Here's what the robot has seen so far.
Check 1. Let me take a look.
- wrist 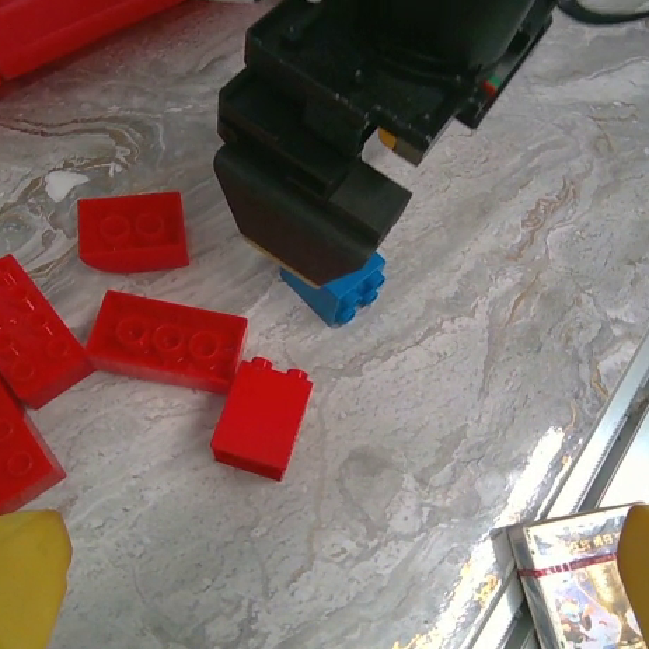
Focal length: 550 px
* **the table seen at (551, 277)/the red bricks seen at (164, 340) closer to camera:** red bricks
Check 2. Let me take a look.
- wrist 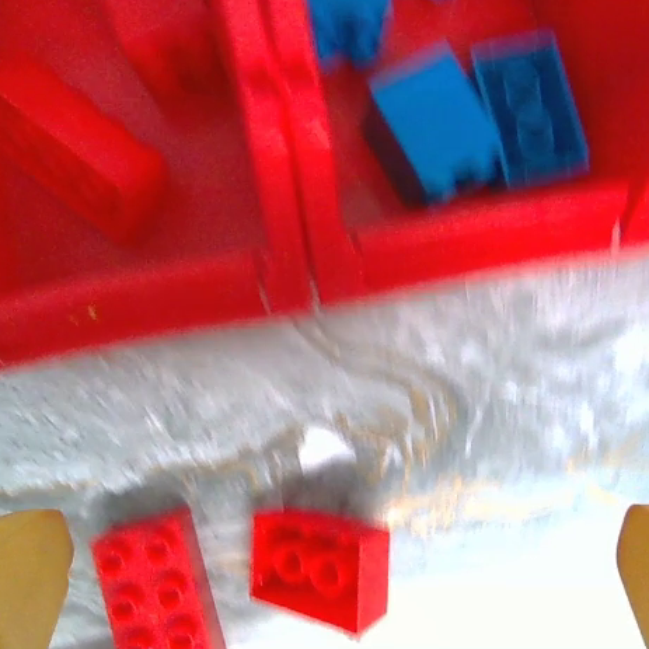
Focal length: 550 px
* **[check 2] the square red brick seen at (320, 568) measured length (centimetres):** 5.0
